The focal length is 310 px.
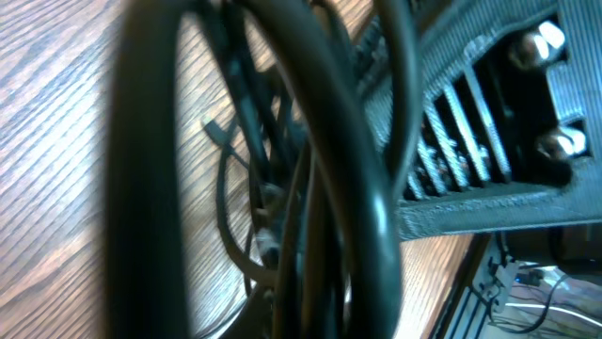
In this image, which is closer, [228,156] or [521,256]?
[228,156]

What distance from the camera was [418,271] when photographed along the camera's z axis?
1.229 feet

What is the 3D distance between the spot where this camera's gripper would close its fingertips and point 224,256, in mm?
199

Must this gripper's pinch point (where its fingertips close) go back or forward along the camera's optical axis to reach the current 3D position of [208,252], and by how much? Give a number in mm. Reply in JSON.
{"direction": "forward", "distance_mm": 176}

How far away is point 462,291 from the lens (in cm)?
37.8

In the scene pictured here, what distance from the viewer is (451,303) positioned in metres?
0.38

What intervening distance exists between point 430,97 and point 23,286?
287mm

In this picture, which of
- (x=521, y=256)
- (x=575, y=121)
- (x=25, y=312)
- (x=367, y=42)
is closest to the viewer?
(x=575, y=121)

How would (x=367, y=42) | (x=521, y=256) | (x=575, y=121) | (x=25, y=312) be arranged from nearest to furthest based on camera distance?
(x=575, y=121) → (x=367, y=42) → (x=25, y=312) → (x=521, y=256)

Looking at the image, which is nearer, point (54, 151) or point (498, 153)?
point (498, 153)

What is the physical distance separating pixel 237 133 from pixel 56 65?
0.15 metres

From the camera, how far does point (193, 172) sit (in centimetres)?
27.4

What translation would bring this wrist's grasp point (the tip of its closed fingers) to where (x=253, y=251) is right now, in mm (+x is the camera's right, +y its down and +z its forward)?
(-45, 44, 193)

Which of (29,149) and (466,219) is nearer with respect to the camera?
(466,219)

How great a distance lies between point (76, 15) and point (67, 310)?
23.1cm

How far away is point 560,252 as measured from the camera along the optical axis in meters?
0.32

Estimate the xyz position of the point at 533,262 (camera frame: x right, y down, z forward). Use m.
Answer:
(0.280, 0.112, 0.366)

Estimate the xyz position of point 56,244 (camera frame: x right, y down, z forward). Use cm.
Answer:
(-18.2, 5.5, 22.5)

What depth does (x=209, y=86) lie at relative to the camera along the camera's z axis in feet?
0.95

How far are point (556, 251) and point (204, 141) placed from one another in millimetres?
390

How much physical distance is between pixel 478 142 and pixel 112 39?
295 millimetres

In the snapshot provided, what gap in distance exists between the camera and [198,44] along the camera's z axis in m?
0.29

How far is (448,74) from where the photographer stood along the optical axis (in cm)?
6.2

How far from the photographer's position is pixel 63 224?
0.749ft

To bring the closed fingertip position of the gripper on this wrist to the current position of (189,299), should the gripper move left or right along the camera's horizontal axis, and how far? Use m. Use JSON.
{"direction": "left", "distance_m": 0.095}

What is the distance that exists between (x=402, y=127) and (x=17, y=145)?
10.99 inches

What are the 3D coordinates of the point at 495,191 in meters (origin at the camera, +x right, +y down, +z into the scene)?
(0.045, 0.005, 0.071)
